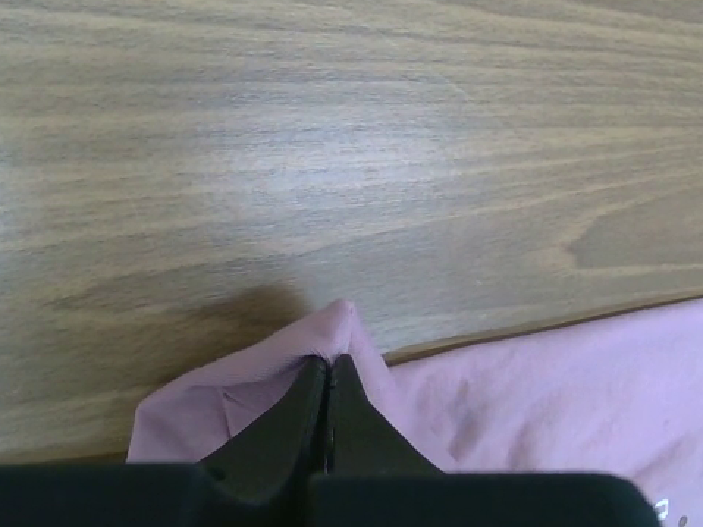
Input: Not the pixel distance, the real one: how far is the surface at [336, 144] from the surface at [618, 151]?
Output: That's roughly 13 centimeters.
Input: How much distance lies between the surface at [633, 372] and the surface at [502, 353], point to point?
Output: My estimate is 8 centimeters.
Input: Is the surface at [633, 372] set back farther from the camera than the surface at [336, 144]? Answer yes or no.
Output: yes
Input: How far apart, point to point, are the surface at [308, 185] and the surface at [432, 430]?
Output: Approximately 11 centimeters.
Input: depth from camera for the surface at [402, 254]
Output: Depth: 20 centimeters.
Input: From where the camera stands, is the surface at [502, 353] or the surface at [308, 185] closer?
Output: The surface at [308, 185], I think.
Input: Can you tell how far the surface at [432, 430] is from the camera?
Output: It's roughly 22 centimeters from the lens.
Input: How far does the surface at [618, 151] lie from the point of view of this shot?
Output: Maybe 24 centimeters.
